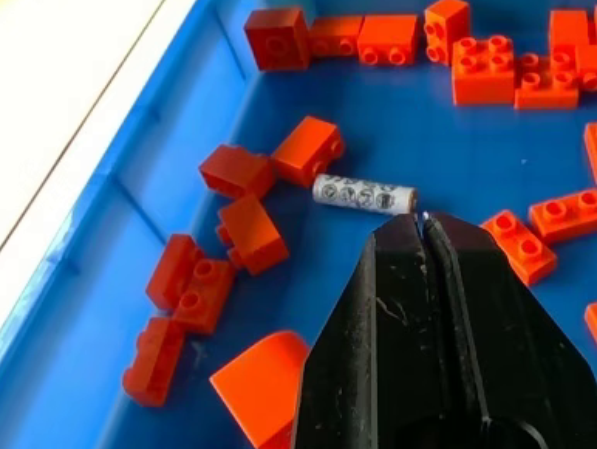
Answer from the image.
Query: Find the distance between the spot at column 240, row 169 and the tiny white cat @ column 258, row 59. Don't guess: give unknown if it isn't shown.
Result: unknown
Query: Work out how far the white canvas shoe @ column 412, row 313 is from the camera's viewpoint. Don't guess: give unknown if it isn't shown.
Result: unknown
